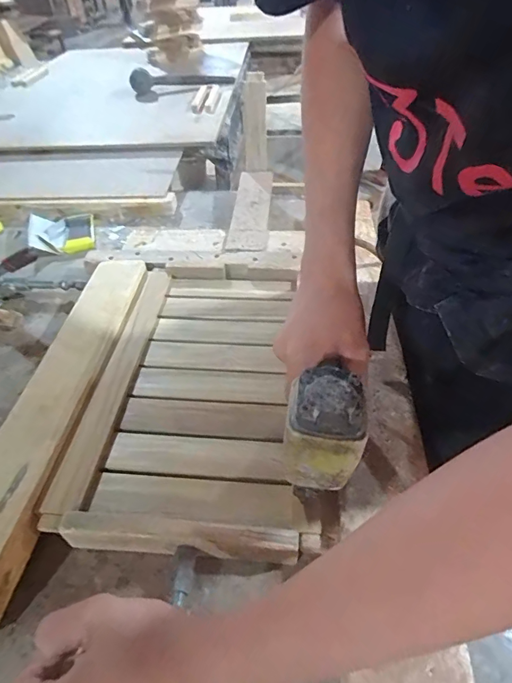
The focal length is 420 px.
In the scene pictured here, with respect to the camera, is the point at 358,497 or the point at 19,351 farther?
the point at 19,351

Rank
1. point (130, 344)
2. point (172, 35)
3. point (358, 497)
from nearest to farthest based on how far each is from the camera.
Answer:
1. point (358, 497)
2. point (130, 344)
3. point (172, 35)

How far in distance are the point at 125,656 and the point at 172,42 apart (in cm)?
206.2

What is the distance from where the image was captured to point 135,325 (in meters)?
0.623

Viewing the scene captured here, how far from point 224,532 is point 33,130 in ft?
4.602

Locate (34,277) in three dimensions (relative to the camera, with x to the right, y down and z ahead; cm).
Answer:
(-40.0, -11.5, 76.0)

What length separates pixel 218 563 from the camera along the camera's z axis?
1.357ft

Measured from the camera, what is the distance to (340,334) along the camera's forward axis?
1.140 feet

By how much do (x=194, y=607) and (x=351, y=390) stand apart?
26.0 centimetres

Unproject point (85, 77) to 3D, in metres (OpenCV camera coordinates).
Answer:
(-0.628, -0.975, 1.556)

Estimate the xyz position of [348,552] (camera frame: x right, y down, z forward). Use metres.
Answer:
(0.043, 0.098, 0.196)

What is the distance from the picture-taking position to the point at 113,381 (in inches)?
21.43

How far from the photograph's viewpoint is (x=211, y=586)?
40.3cm

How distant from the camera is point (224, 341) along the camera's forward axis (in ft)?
2.005

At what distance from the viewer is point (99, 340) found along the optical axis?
0.584 metres

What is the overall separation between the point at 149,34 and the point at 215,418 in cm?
191.4

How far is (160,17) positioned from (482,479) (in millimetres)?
1967

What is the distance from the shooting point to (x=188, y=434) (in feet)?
1.641

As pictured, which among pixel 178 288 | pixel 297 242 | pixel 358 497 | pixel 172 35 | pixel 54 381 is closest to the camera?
pixel 358 497

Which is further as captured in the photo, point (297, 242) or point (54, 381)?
point (297, 242)

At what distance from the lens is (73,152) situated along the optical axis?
3.591ft

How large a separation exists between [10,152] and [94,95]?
22.21 inches

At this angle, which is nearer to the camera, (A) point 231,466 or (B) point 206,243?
(A) point 231,466
